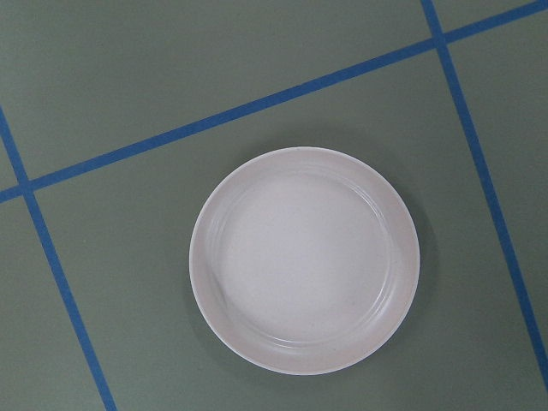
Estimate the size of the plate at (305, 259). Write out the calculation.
Physical size ≈ 20.1 cm
Opposite edges: (189, 261), (419, 261)
Apparent size = 419 - 189 = 230 px
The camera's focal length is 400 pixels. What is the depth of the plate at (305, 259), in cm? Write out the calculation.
Distance from the camera = focal length * physical size / apparent size = 400 * 20.1 / 230 = 35.0 cm
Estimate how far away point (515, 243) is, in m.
0.370
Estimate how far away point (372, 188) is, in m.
0.352
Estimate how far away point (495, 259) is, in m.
0.371
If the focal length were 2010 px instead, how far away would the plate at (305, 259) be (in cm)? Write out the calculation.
Distance from the camera = focal length * physical size / apparent size = 2010 * 20.1 / 230 = 175.7 cm
